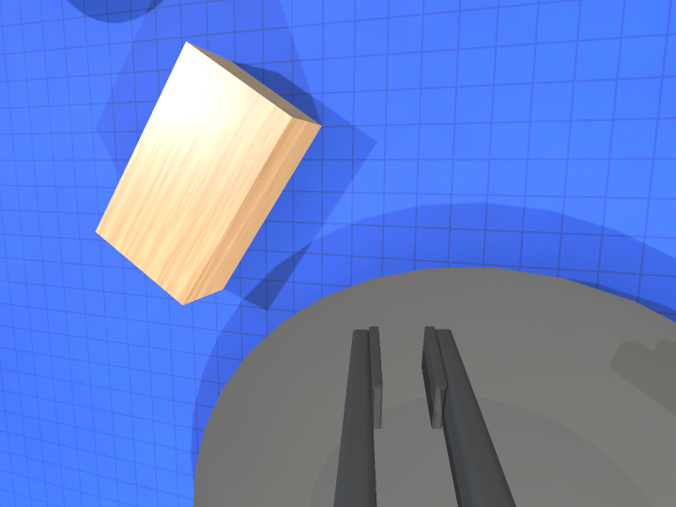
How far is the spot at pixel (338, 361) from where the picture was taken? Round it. Approx. 21 cm.
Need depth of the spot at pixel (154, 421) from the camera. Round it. Approx. 26 cm.
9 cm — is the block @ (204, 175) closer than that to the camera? Nope.
